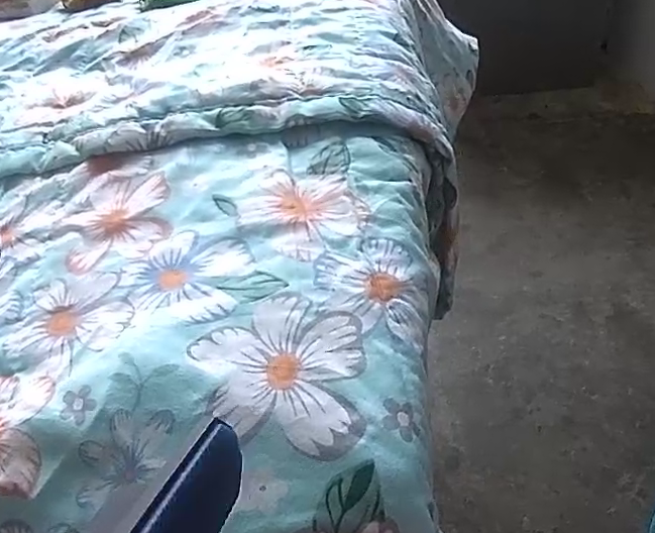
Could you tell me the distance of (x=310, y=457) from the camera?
0.214 meters

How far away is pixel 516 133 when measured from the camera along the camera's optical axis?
1.199m

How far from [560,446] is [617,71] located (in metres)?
1.017

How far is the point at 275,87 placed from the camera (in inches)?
14.82

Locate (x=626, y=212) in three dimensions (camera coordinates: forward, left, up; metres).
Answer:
(1.003, -0.523, 0.096)

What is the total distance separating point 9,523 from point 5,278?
5.29 inches

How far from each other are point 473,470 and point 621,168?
2.327 feet

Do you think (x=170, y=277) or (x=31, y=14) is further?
(x=31, y=14)

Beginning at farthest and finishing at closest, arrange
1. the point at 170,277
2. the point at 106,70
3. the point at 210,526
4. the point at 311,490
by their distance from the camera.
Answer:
the point at 106,70
the point at 170,277
the point at 311,490
the point at 210,526

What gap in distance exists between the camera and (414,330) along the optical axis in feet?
0.870

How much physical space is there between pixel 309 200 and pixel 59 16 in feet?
1.286

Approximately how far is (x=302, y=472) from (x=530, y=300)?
73.9cm

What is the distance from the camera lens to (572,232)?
978 millimetres

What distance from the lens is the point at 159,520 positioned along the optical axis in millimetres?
84

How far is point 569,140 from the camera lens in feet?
3.834

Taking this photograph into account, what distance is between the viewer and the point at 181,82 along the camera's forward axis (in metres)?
0.396

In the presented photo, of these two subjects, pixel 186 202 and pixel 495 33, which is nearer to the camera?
pixel 186 202

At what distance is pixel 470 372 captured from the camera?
80.5cm

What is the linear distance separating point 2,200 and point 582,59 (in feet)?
4.207

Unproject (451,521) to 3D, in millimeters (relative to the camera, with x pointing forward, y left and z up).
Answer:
(663, -131, -294)

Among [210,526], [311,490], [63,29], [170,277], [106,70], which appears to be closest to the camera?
[210,526]

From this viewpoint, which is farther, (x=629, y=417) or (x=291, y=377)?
(x=629, y=417)

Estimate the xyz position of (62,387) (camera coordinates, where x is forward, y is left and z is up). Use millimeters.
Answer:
(242, 114, -49)
